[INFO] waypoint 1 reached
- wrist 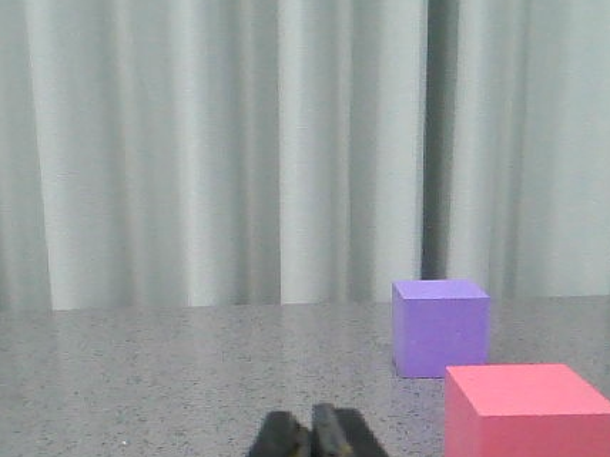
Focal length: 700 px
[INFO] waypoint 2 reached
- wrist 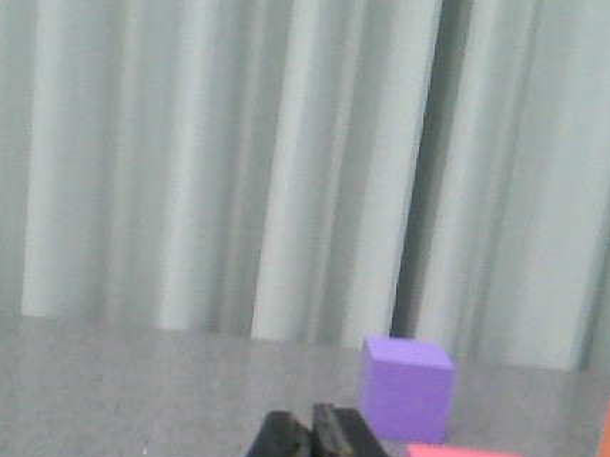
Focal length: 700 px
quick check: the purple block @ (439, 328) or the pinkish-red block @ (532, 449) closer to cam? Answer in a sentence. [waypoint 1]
I'd say the pinkish-red block.

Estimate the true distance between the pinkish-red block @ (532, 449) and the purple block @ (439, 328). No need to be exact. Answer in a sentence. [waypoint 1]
The distance is about 8 inches.

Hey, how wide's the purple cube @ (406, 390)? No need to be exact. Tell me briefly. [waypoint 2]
Maybe 3 inches.

